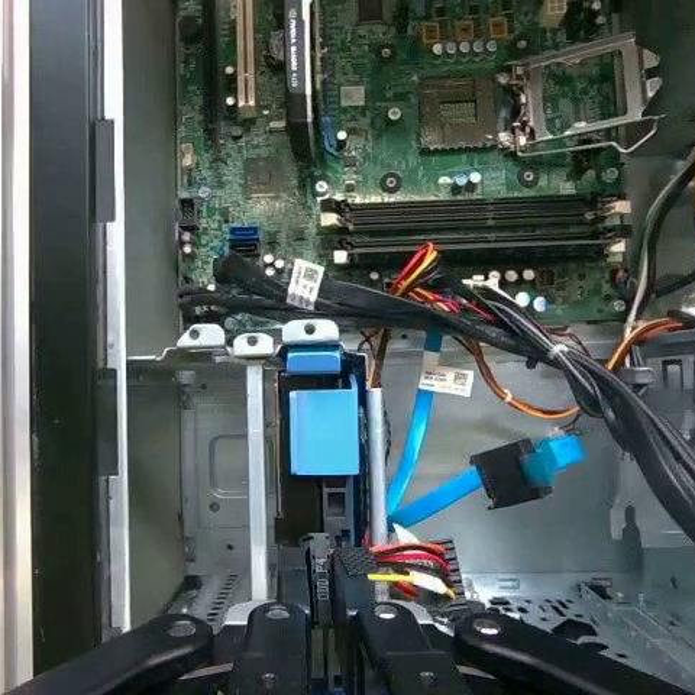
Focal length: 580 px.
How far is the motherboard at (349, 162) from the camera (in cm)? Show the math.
True span ≈ 24.4 cm
Edges: (178, 162), (621, 162)
Apparent span = 621 - 178 = 443 px
Distance from the camera = focal length × true span / apparent span = 580 × 24.4 / 443 = 31.9 cm
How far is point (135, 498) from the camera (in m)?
0.245
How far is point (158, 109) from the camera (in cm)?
29.9
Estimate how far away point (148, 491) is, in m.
0.265
